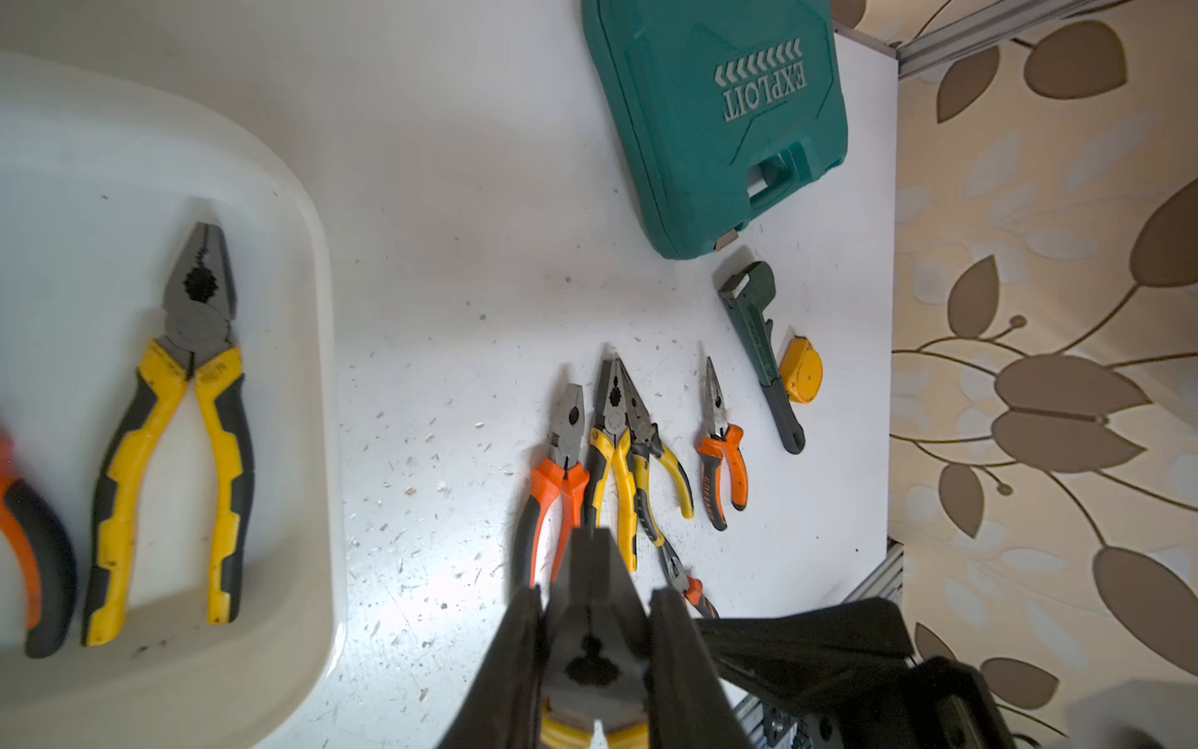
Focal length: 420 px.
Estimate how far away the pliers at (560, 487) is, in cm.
31.7
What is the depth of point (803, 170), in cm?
39.1
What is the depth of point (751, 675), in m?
0.18
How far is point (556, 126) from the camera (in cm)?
29.5
